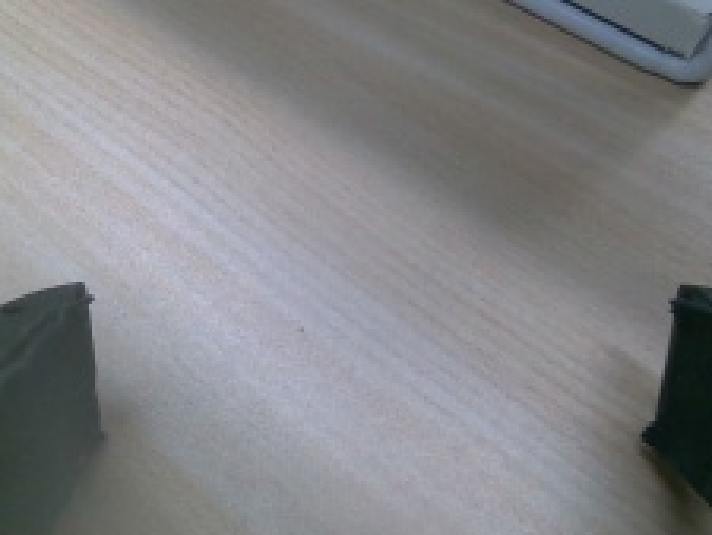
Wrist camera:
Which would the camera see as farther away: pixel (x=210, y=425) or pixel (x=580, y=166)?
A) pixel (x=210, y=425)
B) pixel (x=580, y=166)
B
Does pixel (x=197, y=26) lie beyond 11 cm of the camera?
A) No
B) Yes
B
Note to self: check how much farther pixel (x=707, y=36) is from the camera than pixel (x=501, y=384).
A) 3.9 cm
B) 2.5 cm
B
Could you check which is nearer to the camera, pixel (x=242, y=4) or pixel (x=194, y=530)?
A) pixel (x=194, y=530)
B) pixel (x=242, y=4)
A
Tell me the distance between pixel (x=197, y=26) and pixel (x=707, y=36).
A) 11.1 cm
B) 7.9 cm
A
